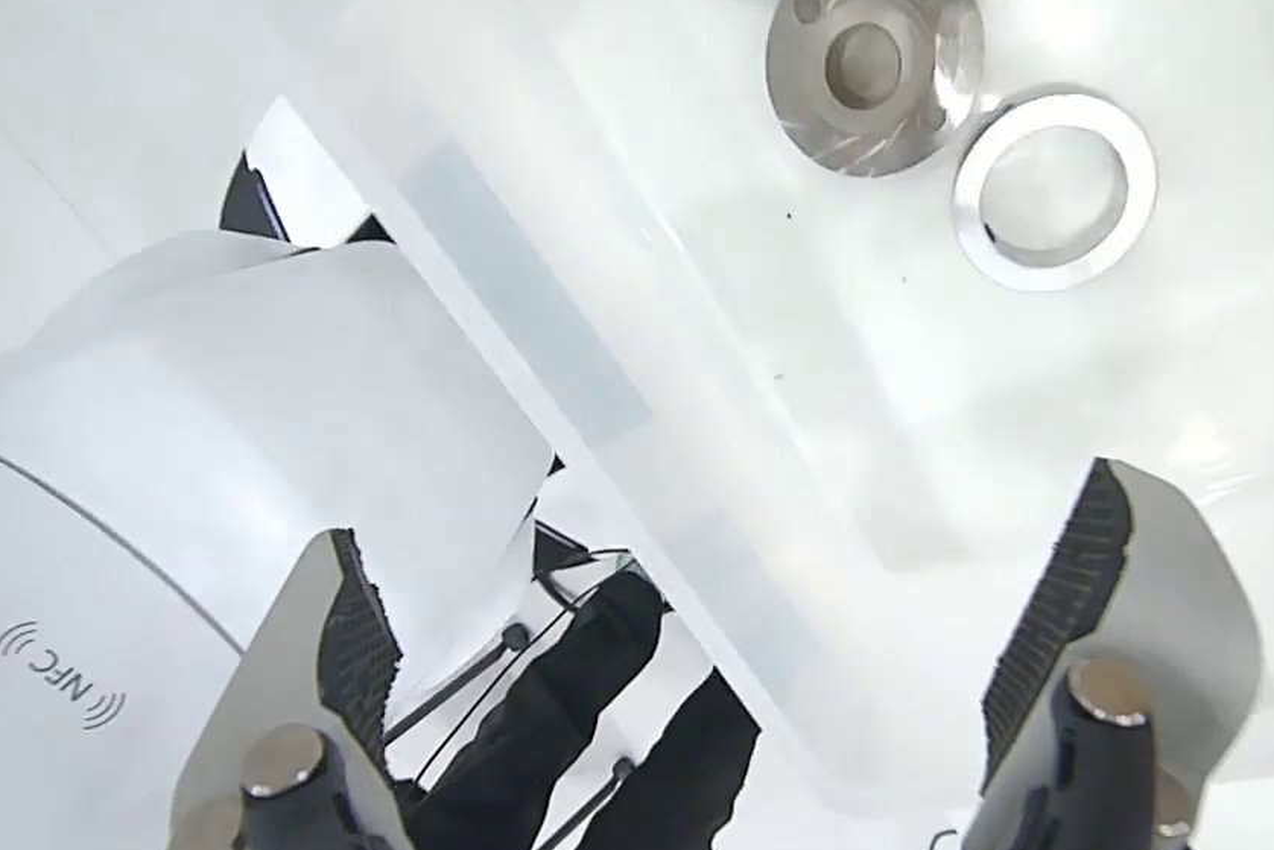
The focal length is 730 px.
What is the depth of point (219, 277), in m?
0.278
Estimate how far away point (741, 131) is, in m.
0.212
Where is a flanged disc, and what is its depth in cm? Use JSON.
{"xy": [877, 76], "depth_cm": 17.5}
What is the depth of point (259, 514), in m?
0.252
